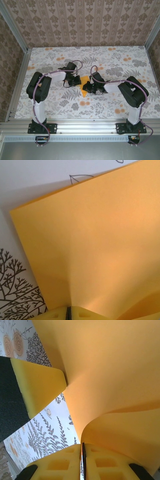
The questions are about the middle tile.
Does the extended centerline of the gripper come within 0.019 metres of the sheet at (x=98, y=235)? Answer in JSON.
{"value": false}
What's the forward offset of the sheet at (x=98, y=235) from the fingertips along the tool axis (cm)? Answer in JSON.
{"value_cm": 1.1}
